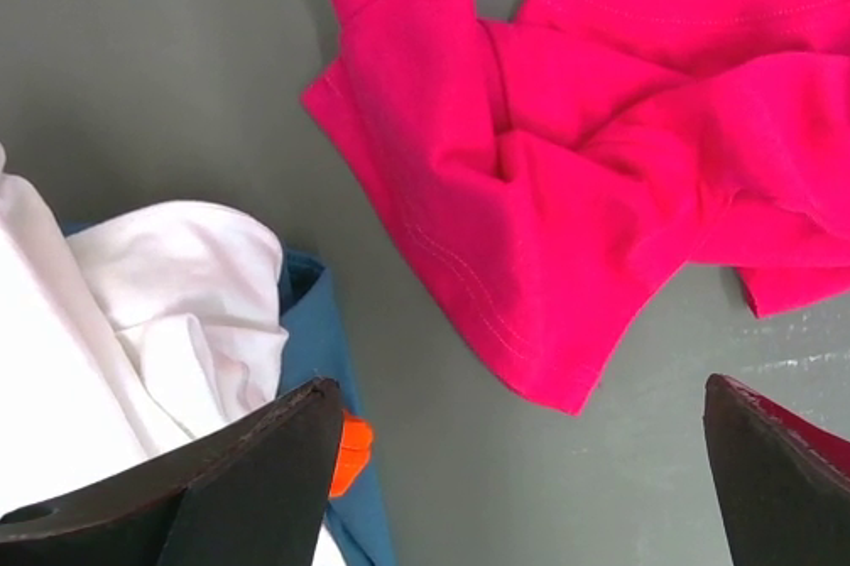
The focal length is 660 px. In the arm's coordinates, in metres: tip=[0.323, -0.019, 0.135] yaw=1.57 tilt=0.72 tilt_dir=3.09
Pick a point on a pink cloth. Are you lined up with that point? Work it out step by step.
Pink cloth: at (795, 95)
Where the gripper would land if lowered vertically: (510, 322)
Error right in the image: about 0.093 m
Error up in the image: about 0.078 m
Image right, in the arm's axes = (cos(yaw), sin(yaw)) = (cos(1.57), sin(1.57)) = (0.001, 1.000)
Image up, in the arm's axes = (-sin(yaw), cos(yaw)) = (-1.000, 0.001)
Move = error right * image right + error up * image up = 0.093 * (0.001, 1.000) + 0.078 * (-1.000, 0.001) = (-0.078, 0.093) m
Target = tip + move = (0.323, -0.019) + (-0.078, 0.093) = (0.245, 0.074) m
Distance to move = sqrt((-0.078)^2 + 0.093^2) = 0.121 m
Lined up (within 0.02 m)? 0.121 >= 0.02, so no
